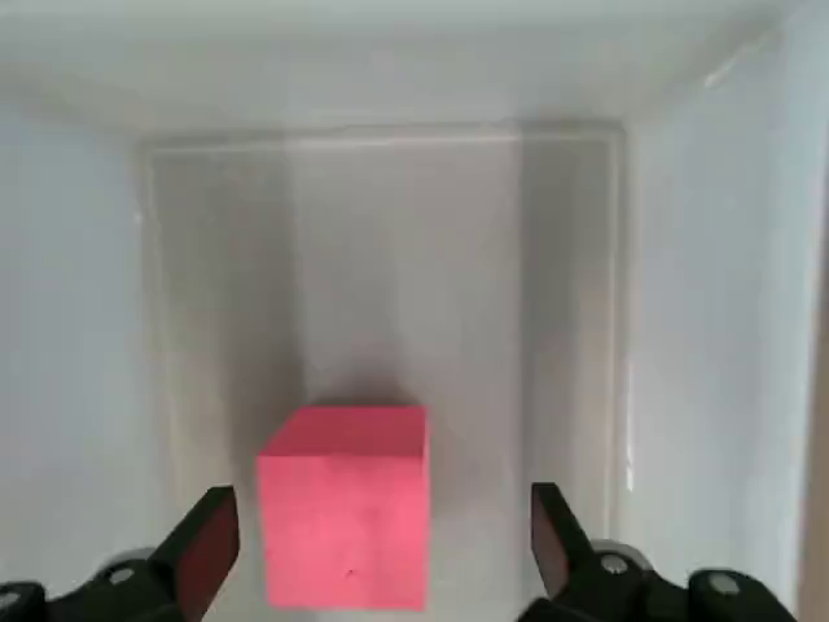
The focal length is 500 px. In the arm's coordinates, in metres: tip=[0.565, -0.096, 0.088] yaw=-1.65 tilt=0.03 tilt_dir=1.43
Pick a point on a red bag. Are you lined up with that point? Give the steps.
Red bag: at (346, 503)
Going straight down, the gripper lands at: (392, 469)
Error right in the picture ≈ -0.016 m
Error up in the picture ≈ -0.012 m
Picture right, in the arm's axes = (cos(yaw), sin(yaw)) = (cos(-1.65), sin(-1.65)) = (-0.079, -0.997)
Picture up, in the arm's axes = (-sin(yaw), cos(yaw)) = (0.997, -0.079)
Move = error right · picture right + error up · picture up = -0.016 · (-0.079, -0.997) + (-0.012) · (0.997, -0.079) = (-0.011, 0.017) m
New position = tip + move = (0.565, -0.096) + (-0.011, 0.017) = (0.554, -0.079) m
Distance to move = √((-0.011)² + 0.017²) = 0.02025 m
Lined up (within 0.02 m)? 0.02025 ≥ 0.02, so no
